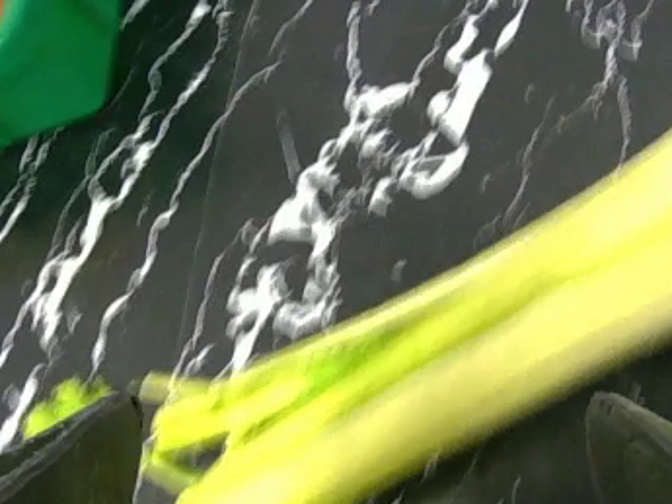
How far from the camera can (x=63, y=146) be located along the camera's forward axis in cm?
35.5

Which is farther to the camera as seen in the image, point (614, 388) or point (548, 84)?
point (548, 84)

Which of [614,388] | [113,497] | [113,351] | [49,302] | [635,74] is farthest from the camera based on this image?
[49,302]

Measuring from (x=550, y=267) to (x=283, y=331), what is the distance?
0.332 ft

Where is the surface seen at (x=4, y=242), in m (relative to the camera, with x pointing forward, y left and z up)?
(0.349, 0.148, 0.004)

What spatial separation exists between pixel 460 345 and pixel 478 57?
0.114m

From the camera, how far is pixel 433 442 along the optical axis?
18.9 cm

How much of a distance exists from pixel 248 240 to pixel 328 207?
3.3cm

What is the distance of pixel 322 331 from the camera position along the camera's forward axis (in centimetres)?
25.1

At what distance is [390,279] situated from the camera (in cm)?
24.7

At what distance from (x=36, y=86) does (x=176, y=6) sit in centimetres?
7.3

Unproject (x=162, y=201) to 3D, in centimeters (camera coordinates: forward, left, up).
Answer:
(31.1, 6.9, 2.0)

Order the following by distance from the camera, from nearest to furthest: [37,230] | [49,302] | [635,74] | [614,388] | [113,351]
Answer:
[614,388], [635,74], [113,351], [49,302], [37,230]

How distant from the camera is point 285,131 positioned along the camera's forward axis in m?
0.294

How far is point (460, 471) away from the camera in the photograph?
211 mm

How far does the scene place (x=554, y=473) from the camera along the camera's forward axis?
199mm

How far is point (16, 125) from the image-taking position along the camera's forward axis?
35.4cm

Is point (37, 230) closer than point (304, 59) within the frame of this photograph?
No

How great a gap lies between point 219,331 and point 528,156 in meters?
0.122

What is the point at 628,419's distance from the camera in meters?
0.123

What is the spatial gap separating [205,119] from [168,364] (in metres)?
0.102

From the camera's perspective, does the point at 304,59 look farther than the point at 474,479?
Yes

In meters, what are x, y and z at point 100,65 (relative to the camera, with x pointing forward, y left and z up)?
(0.343, 0.102, 0.080)
